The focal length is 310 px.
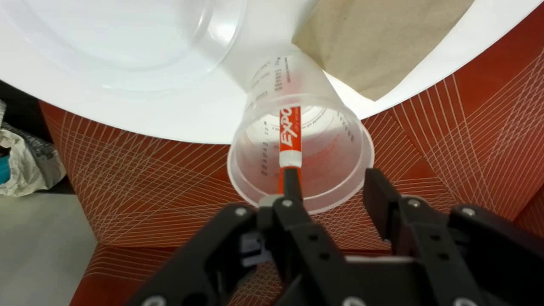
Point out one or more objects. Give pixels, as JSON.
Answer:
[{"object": "EXPO marker", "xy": [291, 134]}]

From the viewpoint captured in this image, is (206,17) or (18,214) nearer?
(206,17)

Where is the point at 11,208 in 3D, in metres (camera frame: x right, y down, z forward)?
(-0.906, 0.190, 1.079)

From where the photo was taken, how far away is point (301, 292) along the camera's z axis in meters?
0.083

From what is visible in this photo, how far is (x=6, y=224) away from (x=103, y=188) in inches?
24.46

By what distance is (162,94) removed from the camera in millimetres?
282

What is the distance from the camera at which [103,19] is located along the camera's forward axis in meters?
0.238

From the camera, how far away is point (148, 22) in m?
0.241

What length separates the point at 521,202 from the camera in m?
0.816

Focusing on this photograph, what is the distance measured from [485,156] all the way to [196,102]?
0.703m

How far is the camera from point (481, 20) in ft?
0.854

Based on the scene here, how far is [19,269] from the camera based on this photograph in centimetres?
91.2

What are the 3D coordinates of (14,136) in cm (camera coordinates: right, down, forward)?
(-84.8, -5.6, 102.0)

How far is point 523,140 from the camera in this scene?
0.693m

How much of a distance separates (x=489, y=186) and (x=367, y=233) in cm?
31.9

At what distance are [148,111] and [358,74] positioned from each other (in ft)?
0.650

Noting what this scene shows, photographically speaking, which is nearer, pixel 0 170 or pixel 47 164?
pixel 0 170

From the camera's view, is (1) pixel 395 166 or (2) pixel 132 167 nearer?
(2) pixel 132 167
